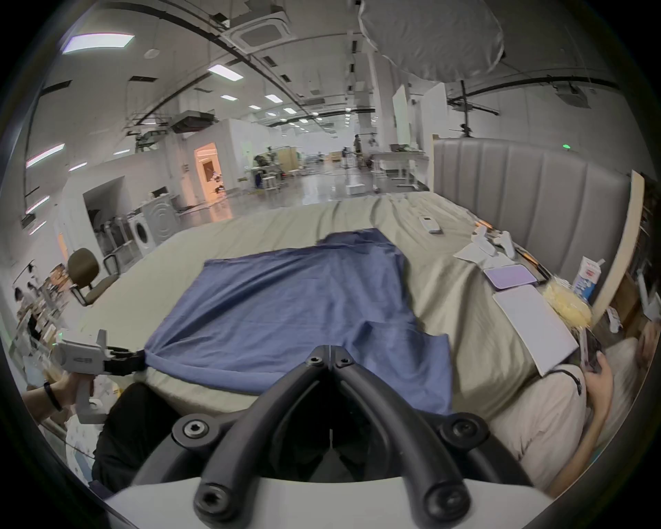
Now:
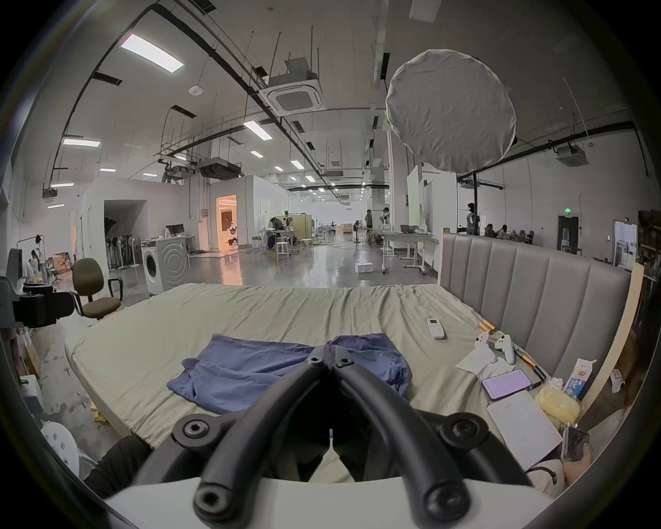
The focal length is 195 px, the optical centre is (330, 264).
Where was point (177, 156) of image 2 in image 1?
[145, 123]
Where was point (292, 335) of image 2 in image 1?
[283, 243]
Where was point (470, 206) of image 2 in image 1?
[462, 126]
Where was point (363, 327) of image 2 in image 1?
[354, 226]
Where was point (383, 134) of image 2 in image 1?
[364, 57]
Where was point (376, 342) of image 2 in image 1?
[368, 236]
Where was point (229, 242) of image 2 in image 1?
[216, 191]
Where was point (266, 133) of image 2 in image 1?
[235, 73]
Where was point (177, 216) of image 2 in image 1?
[157, 180]
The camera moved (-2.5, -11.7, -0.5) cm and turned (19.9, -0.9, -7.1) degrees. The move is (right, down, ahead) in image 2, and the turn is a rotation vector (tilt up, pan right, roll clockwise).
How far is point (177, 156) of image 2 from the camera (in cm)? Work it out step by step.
In image 1: (145, 123)
Lens distortion: too large to triangulate
Estimated depth ≈ 473.9 cm
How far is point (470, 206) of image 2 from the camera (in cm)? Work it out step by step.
In image 1: (462, 126)
Lens distortion: too large to triangulate
Estimated depth ≈ 407.9 cm
